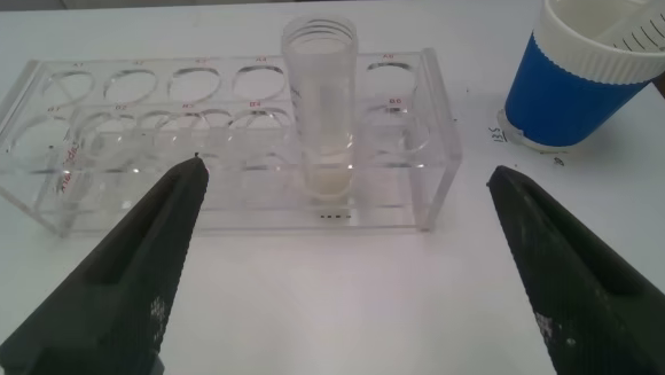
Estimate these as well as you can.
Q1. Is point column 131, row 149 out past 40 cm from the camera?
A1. nope

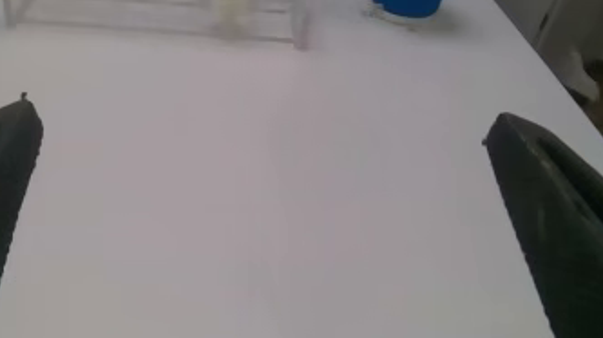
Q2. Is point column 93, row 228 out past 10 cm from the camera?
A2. yep

